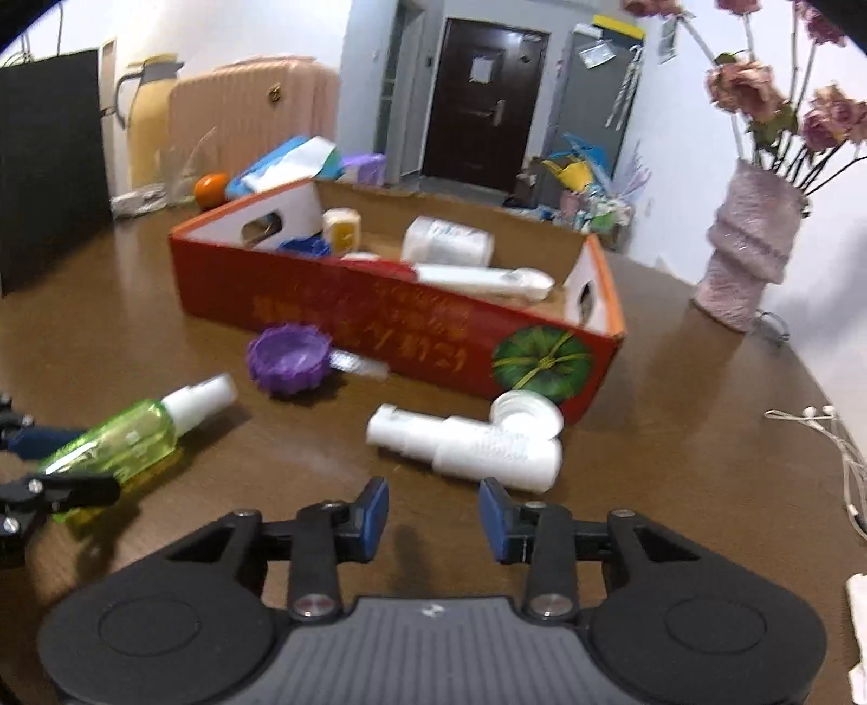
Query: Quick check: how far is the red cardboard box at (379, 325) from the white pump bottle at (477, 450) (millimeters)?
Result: About 102 millimeters, straight-line.
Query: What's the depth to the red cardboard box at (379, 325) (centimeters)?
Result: Estimated at 24.4 centimeters.
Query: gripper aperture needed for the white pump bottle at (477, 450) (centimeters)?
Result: Just about 2.9 centimeters.
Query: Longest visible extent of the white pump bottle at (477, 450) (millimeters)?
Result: Estimated 98 millimeters.
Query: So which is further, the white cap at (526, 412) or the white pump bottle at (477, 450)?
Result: The white cap is the more distant one.
